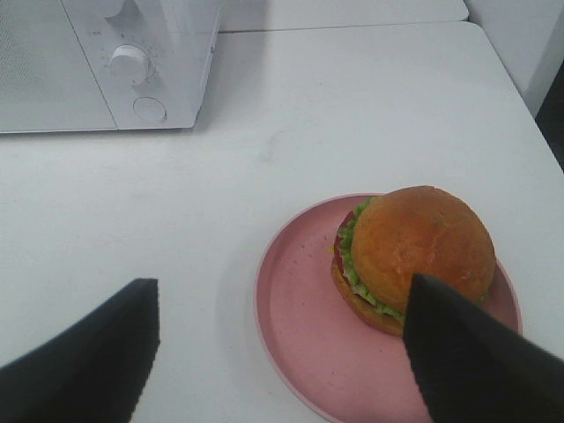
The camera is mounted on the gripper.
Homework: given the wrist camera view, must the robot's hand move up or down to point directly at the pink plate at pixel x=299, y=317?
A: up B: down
B
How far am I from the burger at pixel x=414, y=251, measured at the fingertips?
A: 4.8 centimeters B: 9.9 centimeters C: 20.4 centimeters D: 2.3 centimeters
C
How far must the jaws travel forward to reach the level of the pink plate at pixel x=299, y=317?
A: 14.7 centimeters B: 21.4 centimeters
B
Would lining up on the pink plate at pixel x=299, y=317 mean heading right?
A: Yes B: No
A
